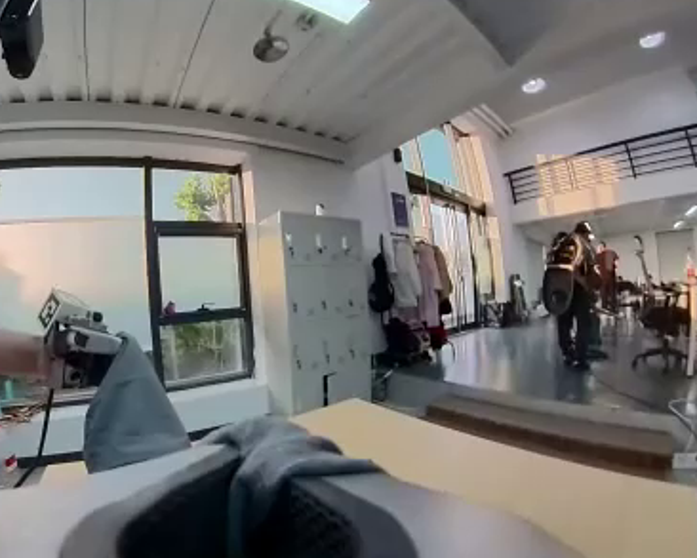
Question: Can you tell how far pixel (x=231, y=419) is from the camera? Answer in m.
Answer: Close to 2.15 meters.

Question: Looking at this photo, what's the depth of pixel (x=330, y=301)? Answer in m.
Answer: I'd estimate 2.45 meters.

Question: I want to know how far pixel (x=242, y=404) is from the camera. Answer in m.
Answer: 2.24 meters from the camera.

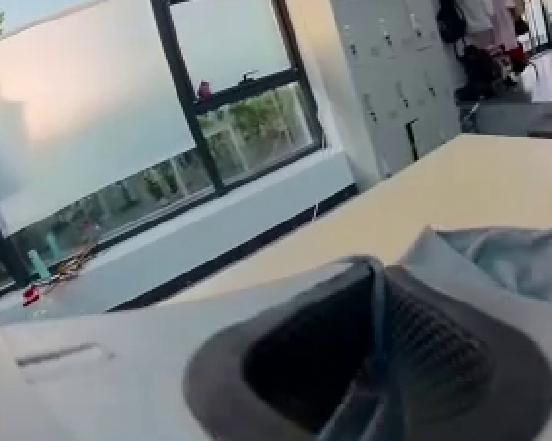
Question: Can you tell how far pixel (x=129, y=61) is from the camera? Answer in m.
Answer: Close to 1.87 meters.

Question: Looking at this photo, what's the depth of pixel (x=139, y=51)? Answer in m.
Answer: I'd estimate 1.86 meters.

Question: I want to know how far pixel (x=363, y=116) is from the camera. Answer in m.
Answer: 1.67 meters from the camera.

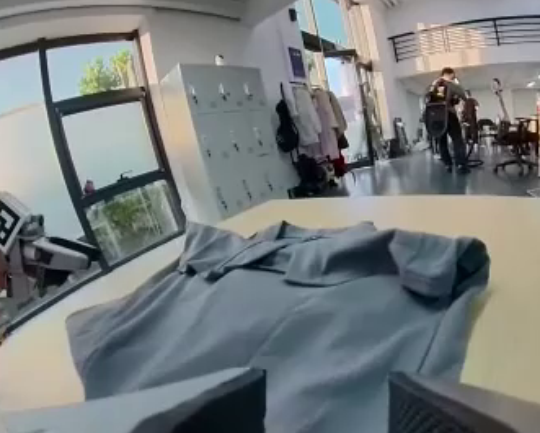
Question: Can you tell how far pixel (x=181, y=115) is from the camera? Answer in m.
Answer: Close to 2.04 meters.

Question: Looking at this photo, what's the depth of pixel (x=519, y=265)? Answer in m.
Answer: I'd estimate 0.21 meters.

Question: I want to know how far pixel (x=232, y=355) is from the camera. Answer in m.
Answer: 0.20 meters from the camera.

